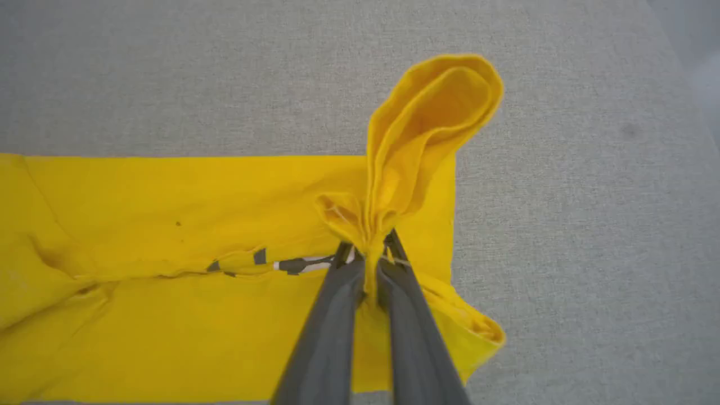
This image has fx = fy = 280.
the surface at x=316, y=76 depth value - 0.210 meters
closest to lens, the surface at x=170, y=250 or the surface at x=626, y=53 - the surface at x=170, y=250
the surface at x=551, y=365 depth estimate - 0.173 meters
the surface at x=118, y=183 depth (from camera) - 0.187 meters
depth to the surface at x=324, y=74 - 0.211 meters
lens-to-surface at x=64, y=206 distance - 0.181 meters
